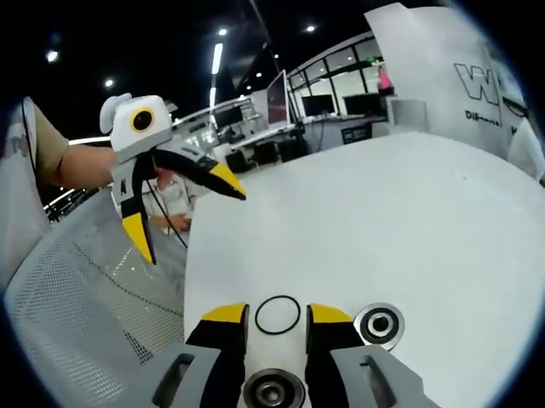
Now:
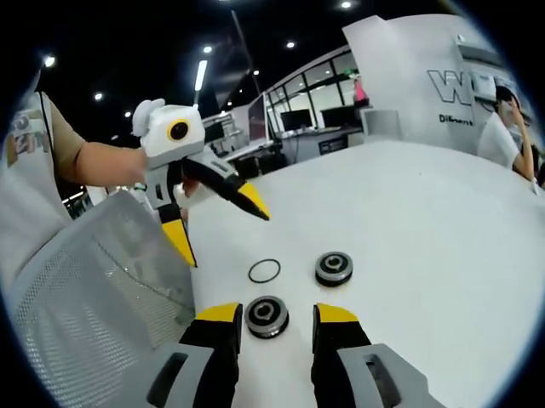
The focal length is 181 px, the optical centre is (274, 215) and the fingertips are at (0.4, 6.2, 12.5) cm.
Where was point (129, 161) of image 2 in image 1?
[104, 158]
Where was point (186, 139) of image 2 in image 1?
[151, 129]
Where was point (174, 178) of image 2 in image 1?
[146, 172]
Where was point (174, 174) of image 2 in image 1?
[146, 167]
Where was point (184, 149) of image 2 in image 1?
[150, 139]
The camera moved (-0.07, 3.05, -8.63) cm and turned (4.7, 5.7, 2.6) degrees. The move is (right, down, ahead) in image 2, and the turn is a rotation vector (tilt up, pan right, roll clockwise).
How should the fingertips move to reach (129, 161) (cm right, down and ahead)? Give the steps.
Same point in image 1: (104, 158)
Lens distortion: too large to triangulate
Estimated depth: about 19.0 cm
Right of the camera: about -21.0 cm
Down from the camera: about -8.0 cm
Offset = (right, down, depth) - fingertips = (-21.0, -8.0, 19.0) - (0.4, 6.2, 12.5) = (-21.4, -14.2, 6.5) cm
Would closing now pinch that exact spot? no
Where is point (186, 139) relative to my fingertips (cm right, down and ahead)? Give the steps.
Same point in image 1: (151, 129)
Lens distortion: too large to triangulate
Estimated depth: about 17.8 cm
Right of the camera: about -10.1 cm
Down from the camera: about -8.8 cm
Offset = (right, down, depth) - fingertips = (-10.1, -8.8, 17.8) - (0.4, 6.2, 12.5) = (-10.5, -15.0, 5.3) cm
Would closing now pinch that exact spot? no
